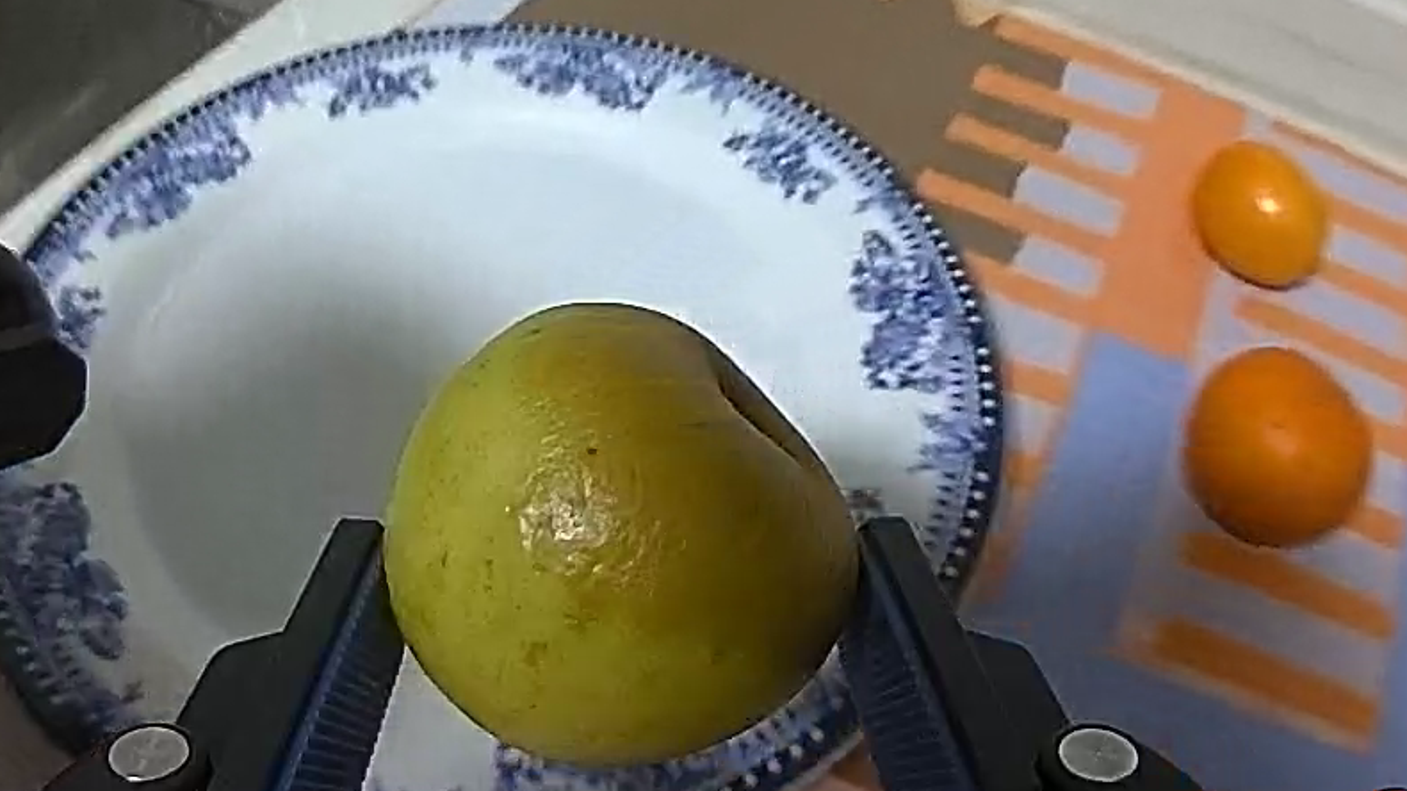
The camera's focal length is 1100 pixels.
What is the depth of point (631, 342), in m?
0.111
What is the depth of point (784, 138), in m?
0.265
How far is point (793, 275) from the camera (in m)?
0.239
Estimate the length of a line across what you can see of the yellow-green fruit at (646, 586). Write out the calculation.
Physical size: about 4.7 cm
Edges: (445, 385), (770, 710)
Size in the image = sqrt((770 - 445)^2 + (710 - 385)^2) = 460 px
